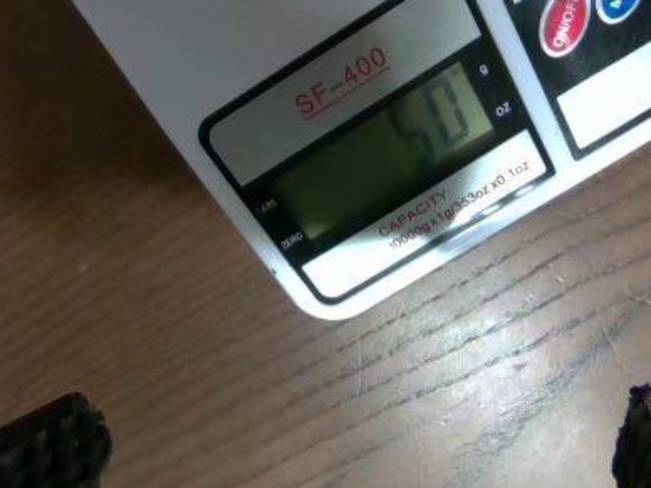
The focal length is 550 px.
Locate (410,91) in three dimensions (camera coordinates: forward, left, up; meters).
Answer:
(0.124, -0.020, 0.035)

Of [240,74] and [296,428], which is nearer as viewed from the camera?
[240,74]

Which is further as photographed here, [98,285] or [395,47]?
[98,285]

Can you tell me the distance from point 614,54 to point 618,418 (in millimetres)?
115

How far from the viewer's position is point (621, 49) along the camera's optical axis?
122mm

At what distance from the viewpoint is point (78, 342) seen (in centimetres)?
16.4

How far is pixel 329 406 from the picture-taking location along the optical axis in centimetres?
16.9

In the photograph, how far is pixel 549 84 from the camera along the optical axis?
0.408 feet

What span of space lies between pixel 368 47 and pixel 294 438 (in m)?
0.119

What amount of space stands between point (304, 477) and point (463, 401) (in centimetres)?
5.7

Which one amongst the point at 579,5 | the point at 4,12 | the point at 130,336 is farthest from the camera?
the point at 130,336

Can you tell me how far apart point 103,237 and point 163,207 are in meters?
0.019

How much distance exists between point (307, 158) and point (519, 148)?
5.1 cm

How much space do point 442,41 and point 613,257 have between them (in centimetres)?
8.4

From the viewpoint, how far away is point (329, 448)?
17.4 cm

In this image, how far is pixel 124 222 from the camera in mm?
154

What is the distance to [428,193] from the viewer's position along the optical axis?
0.133 metres

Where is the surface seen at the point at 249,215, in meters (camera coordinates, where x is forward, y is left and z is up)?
(0.133, 0.018, 0.007)

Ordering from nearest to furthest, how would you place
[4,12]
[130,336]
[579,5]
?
[579,5], [4,12], [130,336]

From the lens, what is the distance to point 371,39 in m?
0.119

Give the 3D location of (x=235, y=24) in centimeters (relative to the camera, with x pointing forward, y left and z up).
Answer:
(11.8, 1.9, 4.7)

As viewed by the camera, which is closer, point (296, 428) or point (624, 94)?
point (624, 94)

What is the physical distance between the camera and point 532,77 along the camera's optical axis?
0.406ft
